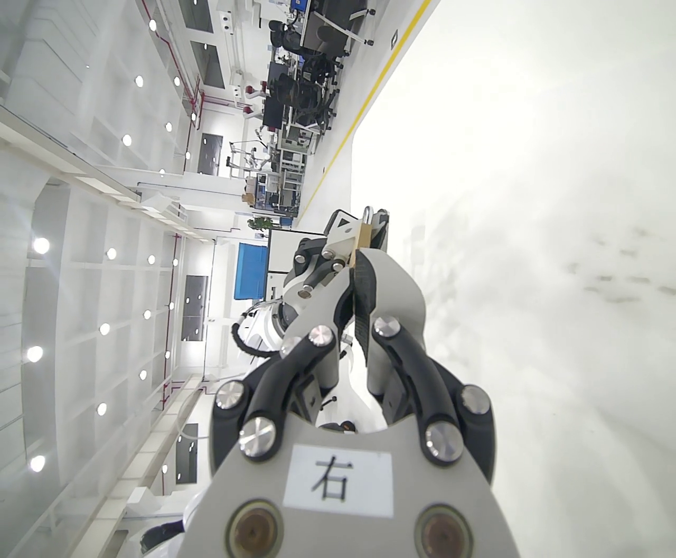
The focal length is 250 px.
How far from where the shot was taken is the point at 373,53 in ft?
8.51

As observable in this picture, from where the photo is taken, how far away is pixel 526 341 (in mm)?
184

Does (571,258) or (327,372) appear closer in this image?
(327,372)

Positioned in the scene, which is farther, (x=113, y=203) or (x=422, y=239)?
(x=113, y=203)

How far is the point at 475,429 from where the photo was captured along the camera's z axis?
6.5cm

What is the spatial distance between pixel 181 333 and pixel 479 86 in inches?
280.91

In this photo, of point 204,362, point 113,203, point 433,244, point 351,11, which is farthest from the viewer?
point 204,362

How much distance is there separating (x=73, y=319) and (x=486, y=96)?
5.29 metres

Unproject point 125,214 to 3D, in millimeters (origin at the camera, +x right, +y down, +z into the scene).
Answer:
(-4055, -871, 4497)

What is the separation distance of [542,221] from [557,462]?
0.549 ft

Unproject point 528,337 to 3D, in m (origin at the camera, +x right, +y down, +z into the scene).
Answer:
(0.140, 0.057, 0.182)

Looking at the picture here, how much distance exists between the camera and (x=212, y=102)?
5.96m

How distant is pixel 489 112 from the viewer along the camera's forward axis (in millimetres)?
227

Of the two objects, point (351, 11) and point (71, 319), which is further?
point (71, 319)

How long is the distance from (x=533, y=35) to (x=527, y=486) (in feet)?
1.15

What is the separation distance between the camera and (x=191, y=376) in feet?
19.22

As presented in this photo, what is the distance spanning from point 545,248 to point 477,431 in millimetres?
163

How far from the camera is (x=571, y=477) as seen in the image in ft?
0.47

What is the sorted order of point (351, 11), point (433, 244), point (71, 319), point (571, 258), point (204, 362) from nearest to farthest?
point (571, 258) < point (433, 244) < point (351, 11) < point (71, 319) < point (204, 362)

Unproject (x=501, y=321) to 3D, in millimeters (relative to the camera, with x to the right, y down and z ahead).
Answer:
(134, 50, 206)

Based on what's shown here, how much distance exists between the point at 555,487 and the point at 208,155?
7.28 meters

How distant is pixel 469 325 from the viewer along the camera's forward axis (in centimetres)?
24.0

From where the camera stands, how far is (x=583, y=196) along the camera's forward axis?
15.1 centimetres
